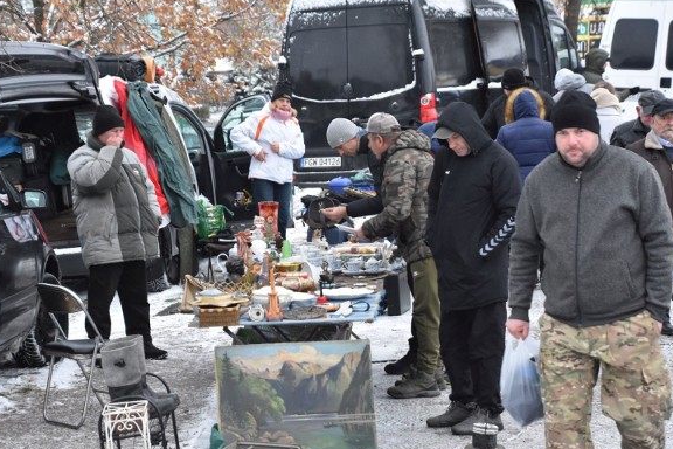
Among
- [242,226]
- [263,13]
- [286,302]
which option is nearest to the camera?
[286,302]

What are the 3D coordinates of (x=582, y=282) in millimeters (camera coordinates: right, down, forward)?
(1003, 236, 8379)

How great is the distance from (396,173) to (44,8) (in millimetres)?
18249

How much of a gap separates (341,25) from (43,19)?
23.0ft

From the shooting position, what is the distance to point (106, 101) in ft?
58.0

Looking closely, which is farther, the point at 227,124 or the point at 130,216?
the point at 227,124

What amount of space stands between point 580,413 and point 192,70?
26.6m

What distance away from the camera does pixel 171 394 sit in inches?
421

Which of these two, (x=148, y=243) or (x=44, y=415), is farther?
(x=148, y=243)

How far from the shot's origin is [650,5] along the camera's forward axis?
100 feet

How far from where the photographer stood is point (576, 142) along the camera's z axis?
8396mm

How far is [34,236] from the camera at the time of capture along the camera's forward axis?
14.3 meters

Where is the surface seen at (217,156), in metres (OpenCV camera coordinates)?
(-1.25, -0.72, 21.63)

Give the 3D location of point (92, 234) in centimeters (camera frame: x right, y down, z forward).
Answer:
(-167, 7, 1404)

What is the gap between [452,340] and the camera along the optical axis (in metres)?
11.4

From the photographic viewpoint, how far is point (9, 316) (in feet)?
42.8

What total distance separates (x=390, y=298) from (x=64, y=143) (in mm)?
8301

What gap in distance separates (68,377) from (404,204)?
11.3ft

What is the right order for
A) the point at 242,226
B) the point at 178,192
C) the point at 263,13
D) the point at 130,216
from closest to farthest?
the point at 130,216, the point at 178,192, the point at 242,226, the point at 263,13

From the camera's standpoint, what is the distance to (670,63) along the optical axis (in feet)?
100

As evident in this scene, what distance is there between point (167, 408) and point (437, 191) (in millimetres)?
2066

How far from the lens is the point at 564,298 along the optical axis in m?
8.47
